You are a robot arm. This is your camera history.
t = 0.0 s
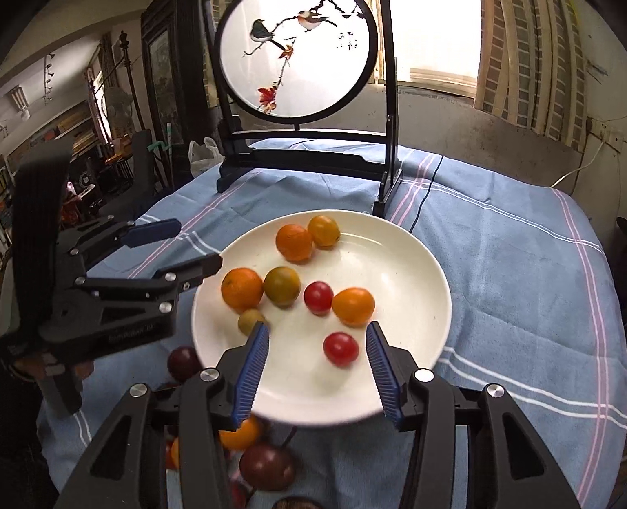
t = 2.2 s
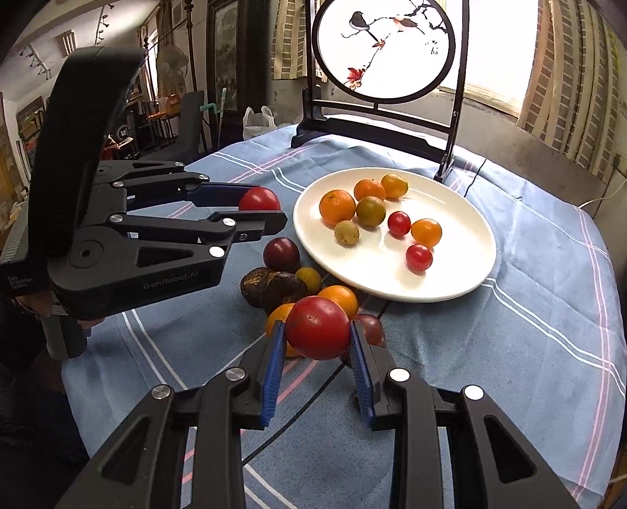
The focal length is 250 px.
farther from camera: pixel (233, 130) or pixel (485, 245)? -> pixel (233, 130)
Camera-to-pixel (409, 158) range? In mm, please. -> 507
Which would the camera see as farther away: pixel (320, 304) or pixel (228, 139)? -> pixel (228, 139)
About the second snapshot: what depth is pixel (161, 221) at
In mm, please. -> 105
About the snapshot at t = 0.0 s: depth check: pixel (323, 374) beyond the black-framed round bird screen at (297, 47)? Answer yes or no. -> No
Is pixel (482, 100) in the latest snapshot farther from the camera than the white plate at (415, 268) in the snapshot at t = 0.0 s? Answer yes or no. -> Yes
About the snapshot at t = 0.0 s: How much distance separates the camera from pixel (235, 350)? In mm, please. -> 91
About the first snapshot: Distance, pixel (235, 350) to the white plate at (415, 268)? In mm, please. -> 221
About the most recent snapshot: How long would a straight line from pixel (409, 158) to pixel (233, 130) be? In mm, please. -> 1477
